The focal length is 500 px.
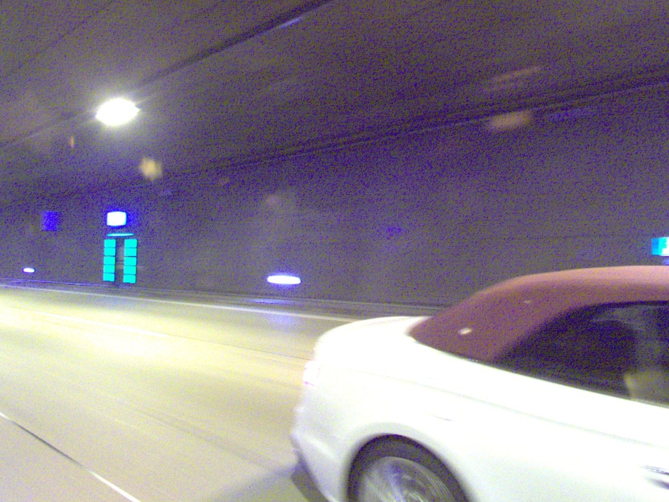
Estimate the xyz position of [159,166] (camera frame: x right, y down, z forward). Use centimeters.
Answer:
(-614, -290, 1749)

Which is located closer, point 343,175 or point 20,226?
point 343,175

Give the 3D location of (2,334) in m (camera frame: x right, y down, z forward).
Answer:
(-6.69, 1.64, 10.00)

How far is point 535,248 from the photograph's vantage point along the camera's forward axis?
1004cm

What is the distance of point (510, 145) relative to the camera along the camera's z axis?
10468mm

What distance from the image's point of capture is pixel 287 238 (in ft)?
47.9

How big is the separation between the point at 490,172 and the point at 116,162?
504 inches

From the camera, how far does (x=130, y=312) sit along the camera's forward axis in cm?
1407

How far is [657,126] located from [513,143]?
254cm

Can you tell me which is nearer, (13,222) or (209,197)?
(209,197)

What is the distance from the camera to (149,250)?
1953 cm

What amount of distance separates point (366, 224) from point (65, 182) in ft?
50.1

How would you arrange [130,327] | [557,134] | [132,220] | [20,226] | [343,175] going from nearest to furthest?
[557,134] → [130,327] → [343,175] → [132,220] → [20,226]

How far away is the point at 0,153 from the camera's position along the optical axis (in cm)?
1546

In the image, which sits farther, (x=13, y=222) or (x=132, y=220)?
(x=13, y=222)

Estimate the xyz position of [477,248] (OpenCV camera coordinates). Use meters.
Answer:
(3.09, -0.04, 10.83)

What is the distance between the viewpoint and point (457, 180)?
1123 cm

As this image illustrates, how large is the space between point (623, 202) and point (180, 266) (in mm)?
14324

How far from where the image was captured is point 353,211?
1311cm

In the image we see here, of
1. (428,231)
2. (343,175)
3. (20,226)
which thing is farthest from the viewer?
(20,226)

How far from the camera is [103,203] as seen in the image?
873 inches

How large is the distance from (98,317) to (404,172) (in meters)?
8.61

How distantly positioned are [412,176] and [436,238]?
1.63 metres
